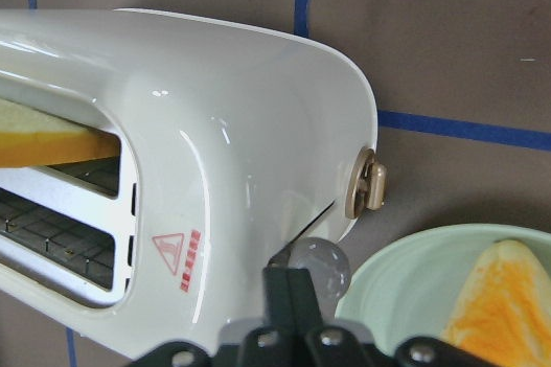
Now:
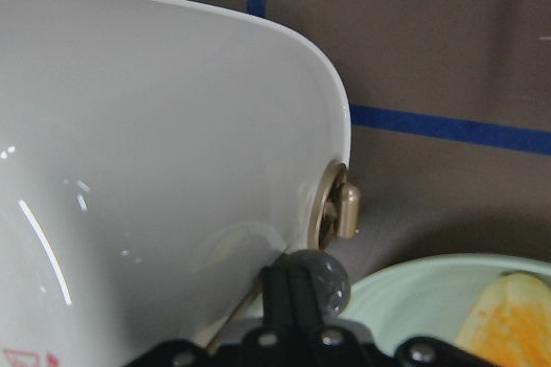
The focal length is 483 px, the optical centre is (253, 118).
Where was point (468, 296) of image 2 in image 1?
[469, 261]
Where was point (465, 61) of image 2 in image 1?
[466, 76]
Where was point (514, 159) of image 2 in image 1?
[504, 151]
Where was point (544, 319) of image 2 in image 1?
[527, 271]
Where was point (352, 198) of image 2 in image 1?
[380, 174]
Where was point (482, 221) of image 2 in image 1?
[479, 200]
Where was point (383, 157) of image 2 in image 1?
[401, 151]
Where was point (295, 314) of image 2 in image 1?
on the gripper
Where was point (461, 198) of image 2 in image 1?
[463, 182]
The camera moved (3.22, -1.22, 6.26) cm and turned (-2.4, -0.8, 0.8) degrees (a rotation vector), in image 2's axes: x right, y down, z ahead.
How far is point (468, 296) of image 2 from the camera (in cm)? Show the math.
Match in image 1: (469, 261)
Lens distortion: small
Corrected for the turn = (469, 261) rotated by (2.4, 0.8, -0.8) degrees = (476, 237)
Disparity in y = 237 - 296 = -59 px
Pixels from centre = 237 - 118 = 119 px
Depth = (focal length * move down - pixels from centre * move ahead) / disparity = (483 * (-1.22) - 119 * 6.26) / (-59) = (-589.26 - 744.94) / (-59) = -1334.2 / (-59) = 22.6 cm
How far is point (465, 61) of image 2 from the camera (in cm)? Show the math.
Match in image 1: (466, 76)
Lens distortion: small
Corrected for the turn = (466, 76) rotated by (2.4, 0.8, -0.8) degrees = (474, 52)
Disparity in x = 474 - 465 = 9 px, too small to triangulate
Depth: about 20.3 cm
